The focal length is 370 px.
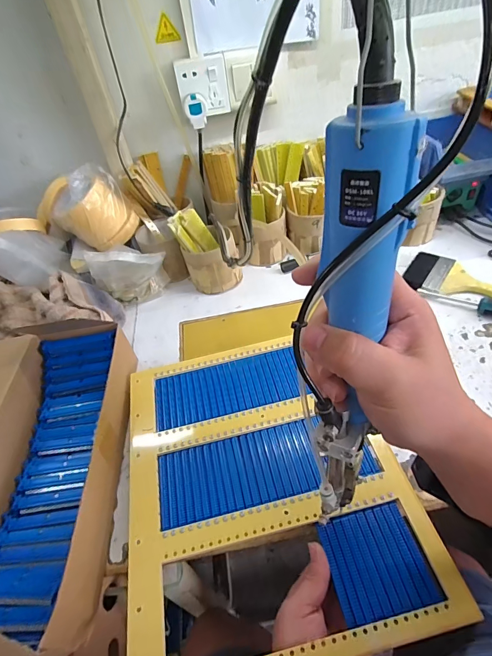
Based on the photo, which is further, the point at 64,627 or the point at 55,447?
the point at 55,447

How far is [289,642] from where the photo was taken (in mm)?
317

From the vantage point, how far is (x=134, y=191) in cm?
73.9

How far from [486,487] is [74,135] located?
0.85 m

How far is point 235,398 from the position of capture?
1.652ft

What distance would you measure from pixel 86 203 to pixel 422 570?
2.322ft

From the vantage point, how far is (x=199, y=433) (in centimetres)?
46.9

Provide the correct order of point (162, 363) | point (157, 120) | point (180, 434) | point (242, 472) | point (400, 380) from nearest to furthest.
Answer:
point (400, 380) < point (242, 472) < point (180, 434) < point (162, 363) < point (157, 120)

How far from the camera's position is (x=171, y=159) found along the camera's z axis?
2.618 ft

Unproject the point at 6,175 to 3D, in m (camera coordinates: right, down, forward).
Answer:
(-0.505, -0.322, 0.785)

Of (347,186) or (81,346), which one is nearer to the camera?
(347,186)

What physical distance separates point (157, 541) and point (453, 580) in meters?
0.28

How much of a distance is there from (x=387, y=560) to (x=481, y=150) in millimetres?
747

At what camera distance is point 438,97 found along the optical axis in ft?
2.57

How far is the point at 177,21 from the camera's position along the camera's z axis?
0.64 m

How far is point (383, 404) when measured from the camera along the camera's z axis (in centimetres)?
21.0

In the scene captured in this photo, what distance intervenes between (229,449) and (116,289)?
1.258ft

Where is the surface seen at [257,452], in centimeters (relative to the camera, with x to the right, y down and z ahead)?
(1.4, 14.8, 44.2)

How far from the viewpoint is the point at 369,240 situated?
0.587ft

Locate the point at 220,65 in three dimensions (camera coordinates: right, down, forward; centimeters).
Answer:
(-4.4, -46.0, 65.2)

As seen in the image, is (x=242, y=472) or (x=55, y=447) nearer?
(x=242, y=472)

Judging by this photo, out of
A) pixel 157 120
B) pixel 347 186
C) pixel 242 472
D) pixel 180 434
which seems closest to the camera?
pixel 347 186

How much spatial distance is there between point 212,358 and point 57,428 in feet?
0.75
